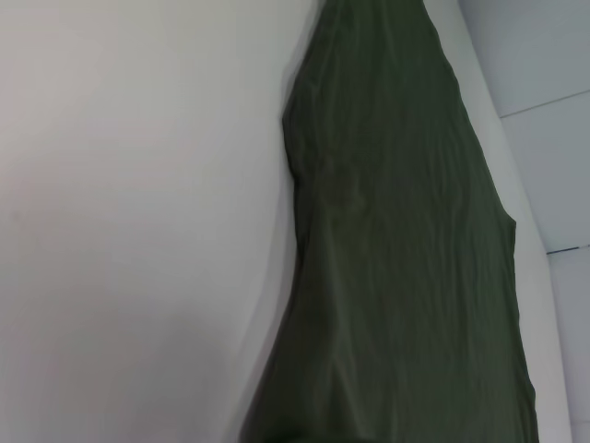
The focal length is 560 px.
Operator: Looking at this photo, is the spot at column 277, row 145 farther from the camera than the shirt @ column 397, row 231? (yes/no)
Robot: No
